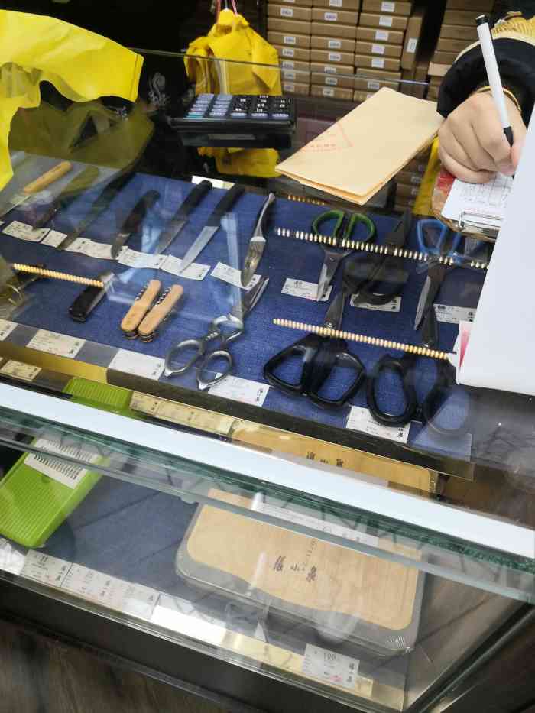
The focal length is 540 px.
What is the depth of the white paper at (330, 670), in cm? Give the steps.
Edges: (302, 658), (358, 676)
Physical size ≈ 8.5 cm
Size in the image = √((358 - 302)² + (676 - 658)²) = 59 px
Depth = focal length · physical size / size in the image = 540 · 8.5 / 59 = 77.8 cm
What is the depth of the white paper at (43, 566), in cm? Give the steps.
Edges: (24, 561), (66, 576)
Physical size ≈ 7.3 cm
Size in the image = √((66 - 24)² + (576 - 561)²) = 45 px
Depth = focal length · physical size / size in the image = 540 · 7.3 / 45 = 87.6 cm
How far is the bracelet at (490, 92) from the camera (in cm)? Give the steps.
Edges: (475, 91), (521, 110)
Physical size ≈ 4.8 cm
Size in the image = √((521 - 475)² + (110 - 91)²) = 50 px
Depth = focal length · physical size / size in the image = 540 · 4.8 / 50 = 51.8 cm
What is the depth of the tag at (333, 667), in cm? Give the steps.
Edges: (302, 658), (358, 676)
Physical size ≈ 8.5 cm
Size in the image = √((358 - 302)² + (676 - 658)²) = 59 px
Depth = focal length · physical size / size in the image = 540 · 8.5 / 59 = 77.8 cm
